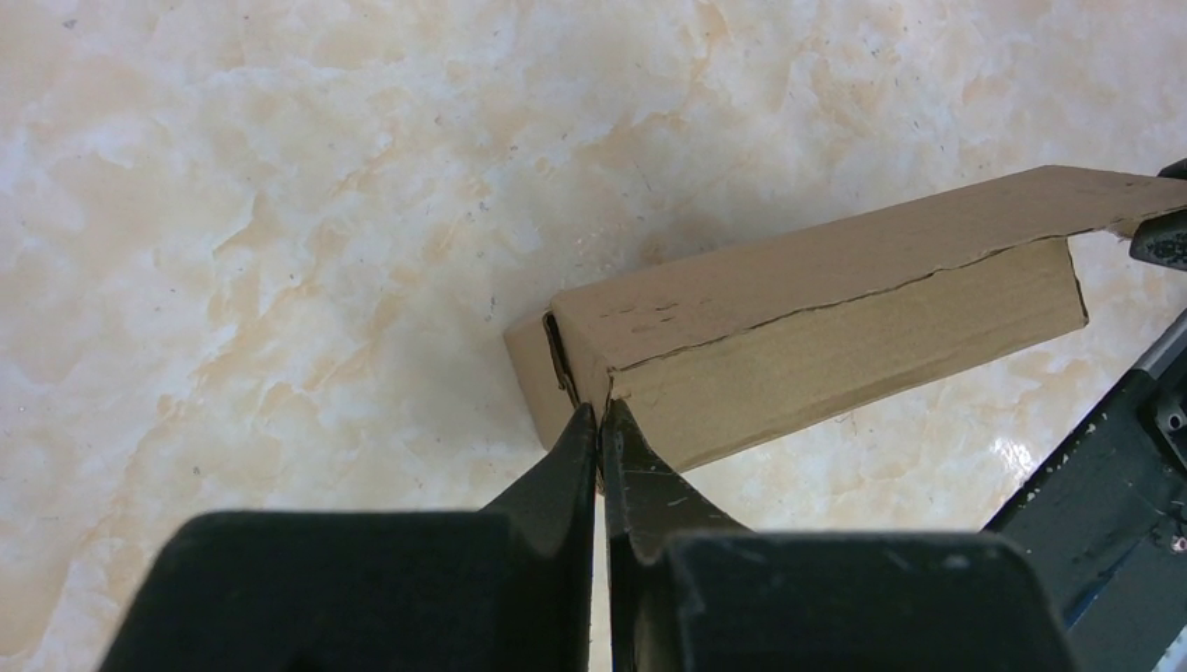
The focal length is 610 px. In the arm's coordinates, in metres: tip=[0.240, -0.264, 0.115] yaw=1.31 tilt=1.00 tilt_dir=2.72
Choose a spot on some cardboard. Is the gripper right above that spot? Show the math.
Cardboard: pixel (748, 349)
Going straight down, the gripper lands at: (548, 410)
Gap right in the image: about 0.045 m
Gap up in the image: about 0.018 m
Image right, in the arm's axes = (cos(yaw), sin(yaw)) = (cos(1.31), sin(1.31)) = (0.258, 0.966)
Image up, in the arm's axes = (-sin(yaw), cos(yaw)) = (-0.966, 0.258)
Move = gap right * image right + gap up * image up = 0.045 * (0.258, 0.966) + 0.018 * (-0.966, 0.258) = (-0.006, 0.048) m
Goal = tip + move = (0.240, -0.264) + (-0.006, 0.048) = (0.234, -0.216) m
Length of the move = sqrt((-0.006)^2 + 0.048^2) = 0.048 m
Lined up (within 0.02 m)? 0.048 >= 0.02, so no
